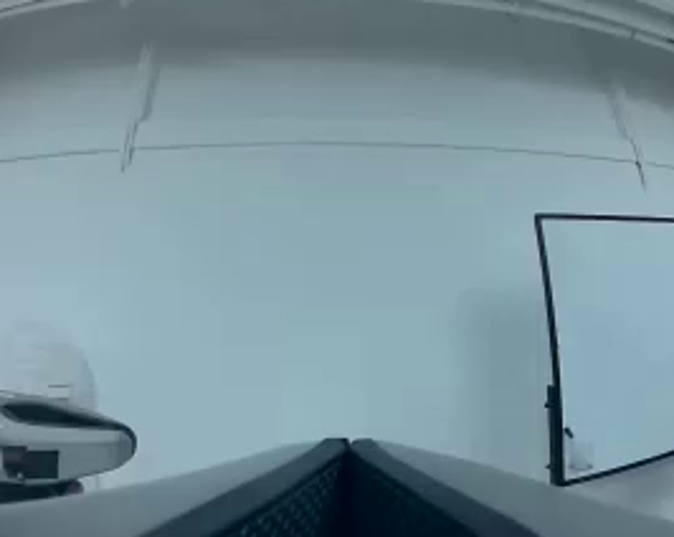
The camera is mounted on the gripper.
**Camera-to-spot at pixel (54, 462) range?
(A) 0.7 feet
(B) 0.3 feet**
A

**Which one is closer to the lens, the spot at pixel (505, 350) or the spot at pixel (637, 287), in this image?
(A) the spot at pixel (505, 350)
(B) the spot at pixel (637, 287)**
B

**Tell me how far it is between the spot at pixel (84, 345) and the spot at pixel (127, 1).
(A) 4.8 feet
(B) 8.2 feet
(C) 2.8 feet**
A

